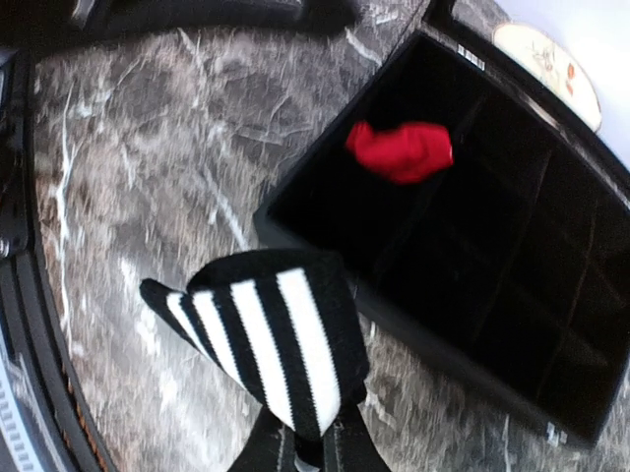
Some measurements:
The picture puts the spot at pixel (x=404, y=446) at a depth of 24 cm.
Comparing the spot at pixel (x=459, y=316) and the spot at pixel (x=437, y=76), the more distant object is the spot at pixel (x=437, y=76).
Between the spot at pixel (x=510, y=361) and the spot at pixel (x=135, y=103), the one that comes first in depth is the spot at pixel (x=510, y=361).
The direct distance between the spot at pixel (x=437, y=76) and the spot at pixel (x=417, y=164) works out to 11 cm.
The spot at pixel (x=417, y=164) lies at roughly 26 cm from the camera.
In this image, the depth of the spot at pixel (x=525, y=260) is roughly 24 cm.
